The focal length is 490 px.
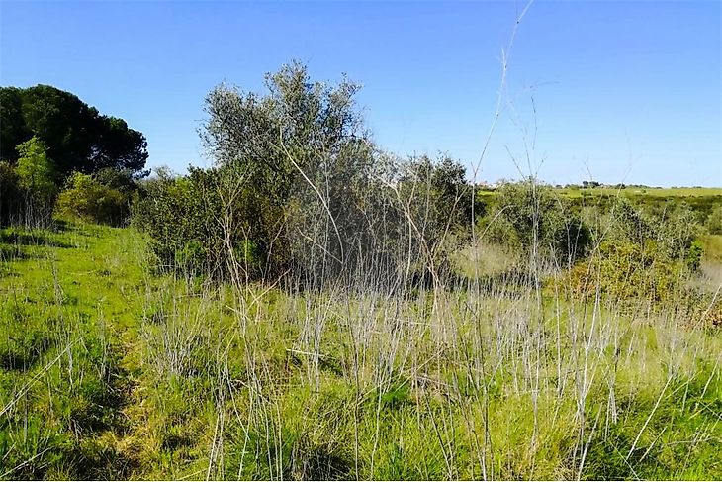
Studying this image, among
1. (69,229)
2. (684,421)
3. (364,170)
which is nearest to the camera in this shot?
(684,421)

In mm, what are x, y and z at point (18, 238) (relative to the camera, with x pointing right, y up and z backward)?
(-6382, 55, -9047)

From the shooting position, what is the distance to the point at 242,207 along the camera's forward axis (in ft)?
27.4

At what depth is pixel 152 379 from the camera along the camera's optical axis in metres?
4.07

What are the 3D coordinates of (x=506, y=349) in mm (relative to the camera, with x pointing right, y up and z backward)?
(1218, -908, -4055)

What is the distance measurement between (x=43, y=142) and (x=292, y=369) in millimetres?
18546

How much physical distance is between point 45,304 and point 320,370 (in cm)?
380

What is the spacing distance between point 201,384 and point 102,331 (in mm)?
1216

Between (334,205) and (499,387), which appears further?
(334,205)

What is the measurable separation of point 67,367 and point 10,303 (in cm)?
209

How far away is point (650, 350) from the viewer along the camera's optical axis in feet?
18.0

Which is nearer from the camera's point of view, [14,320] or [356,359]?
[356,359]

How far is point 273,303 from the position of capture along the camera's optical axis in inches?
281

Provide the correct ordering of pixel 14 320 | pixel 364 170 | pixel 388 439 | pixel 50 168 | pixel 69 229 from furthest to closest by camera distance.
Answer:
pixel 50 168
pixel 69 229
pixel 364 170
pixel 14 320
pixel 388 439

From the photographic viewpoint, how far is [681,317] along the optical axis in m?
5.14

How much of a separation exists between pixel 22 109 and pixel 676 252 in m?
24.6

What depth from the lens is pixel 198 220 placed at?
864 cm

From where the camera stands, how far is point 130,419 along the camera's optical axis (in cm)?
356

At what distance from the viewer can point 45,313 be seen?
541 cm

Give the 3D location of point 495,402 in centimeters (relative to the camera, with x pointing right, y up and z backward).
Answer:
(96, -116, -348)

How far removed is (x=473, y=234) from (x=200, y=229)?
7.48 metres

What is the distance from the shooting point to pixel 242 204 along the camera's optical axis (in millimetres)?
8328

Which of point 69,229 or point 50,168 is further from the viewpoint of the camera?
point 50,168
